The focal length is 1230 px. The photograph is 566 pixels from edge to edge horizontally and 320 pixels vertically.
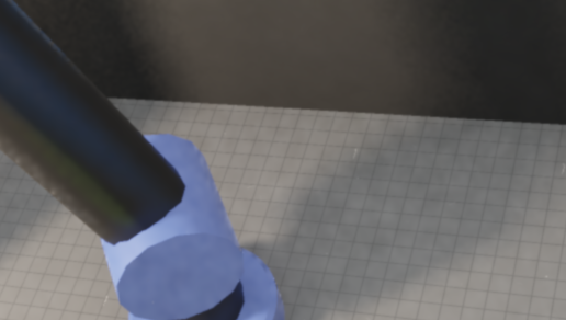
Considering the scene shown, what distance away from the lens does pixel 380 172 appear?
1.030 meters

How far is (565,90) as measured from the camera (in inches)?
38.87

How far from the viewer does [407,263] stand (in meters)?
0.966

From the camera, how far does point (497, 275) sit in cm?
94.2

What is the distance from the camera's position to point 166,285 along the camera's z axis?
32.84 inches

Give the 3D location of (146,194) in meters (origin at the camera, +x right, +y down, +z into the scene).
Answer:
(-0.088, 0.022, 0.795)

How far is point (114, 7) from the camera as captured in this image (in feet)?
3.451

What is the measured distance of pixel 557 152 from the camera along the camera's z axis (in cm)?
100.3

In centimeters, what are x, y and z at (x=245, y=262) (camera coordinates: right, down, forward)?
(-2.9, 8.0, 95.7)

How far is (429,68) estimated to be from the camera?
1.009 metres

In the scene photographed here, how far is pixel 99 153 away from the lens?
75.4 centimetres
